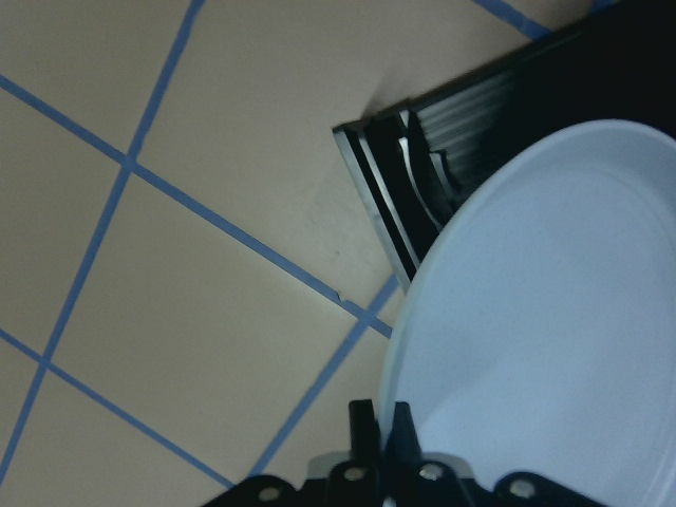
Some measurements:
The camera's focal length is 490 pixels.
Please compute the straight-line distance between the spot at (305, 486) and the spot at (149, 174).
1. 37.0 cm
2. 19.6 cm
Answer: 1. 37.0 cm
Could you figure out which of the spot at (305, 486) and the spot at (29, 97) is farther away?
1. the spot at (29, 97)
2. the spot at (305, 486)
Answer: 1. the spot at (29, 97)
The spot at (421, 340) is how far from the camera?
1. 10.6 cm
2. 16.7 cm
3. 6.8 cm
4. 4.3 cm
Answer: 2. 16.7 cm
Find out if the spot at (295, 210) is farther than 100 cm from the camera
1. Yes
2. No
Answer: 2. No
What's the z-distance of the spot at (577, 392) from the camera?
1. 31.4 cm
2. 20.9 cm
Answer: 2. 20.9 cm
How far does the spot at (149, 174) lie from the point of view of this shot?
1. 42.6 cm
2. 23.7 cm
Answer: 1. 42.6 cm
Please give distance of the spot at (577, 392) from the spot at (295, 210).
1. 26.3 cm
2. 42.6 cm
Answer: 1. 26.3 cm
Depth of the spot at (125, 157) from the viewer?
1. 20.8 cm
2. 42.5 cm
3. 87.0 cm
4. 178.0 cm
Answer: 2. 42.5 cm
